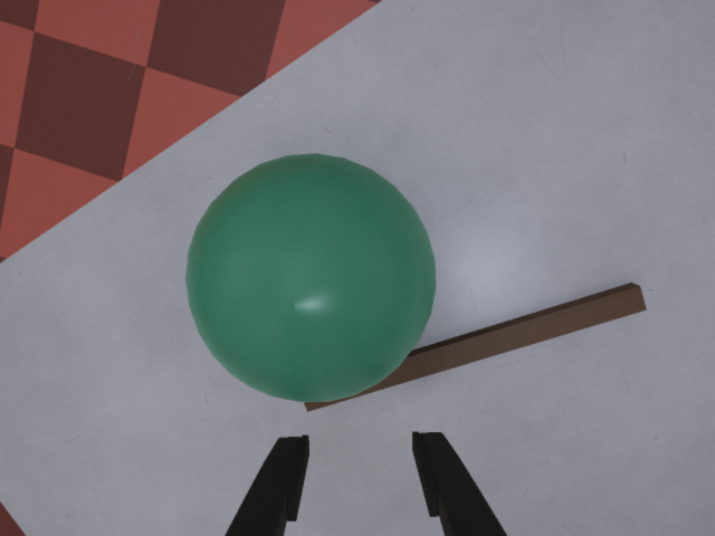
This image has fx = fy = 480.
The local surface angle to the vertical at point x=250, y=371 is 53 deg.
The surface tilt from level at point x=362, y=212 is 50 deg.
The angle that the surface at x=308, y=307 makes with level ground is 10 deg.
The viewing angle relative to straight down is 11 deg.
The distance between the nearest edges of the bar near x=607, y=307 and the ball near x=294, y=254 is 15 mm.
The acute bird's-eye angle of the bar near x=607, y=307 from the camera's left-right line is 20 deg.
